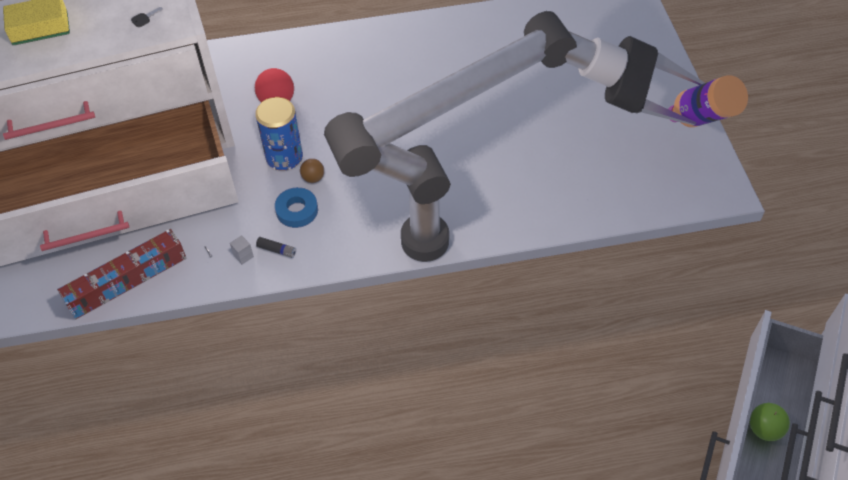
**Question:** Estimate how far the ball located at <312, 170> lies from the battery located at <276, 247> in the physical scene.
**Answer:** 0.15m.

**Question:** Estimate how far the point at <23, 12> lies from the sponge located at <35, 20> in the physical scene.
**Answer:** 0.03m.

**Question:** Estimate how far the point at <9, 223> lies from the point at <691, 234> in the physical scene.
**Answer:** 1.54m.

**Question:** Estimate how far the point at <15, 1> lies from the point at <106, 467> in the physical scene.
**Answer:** 0.98m.

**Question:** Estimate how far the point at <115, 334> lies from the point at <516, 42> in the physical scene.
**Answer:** 1.23m.

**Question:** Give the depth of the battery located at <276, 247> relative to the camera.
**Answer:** 1.55m.

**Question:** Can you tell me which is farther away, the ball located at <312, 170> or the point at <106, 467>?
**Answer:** The point at <106, 467>.

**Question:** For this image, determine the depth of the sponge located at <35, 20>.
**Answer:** 1.46m.

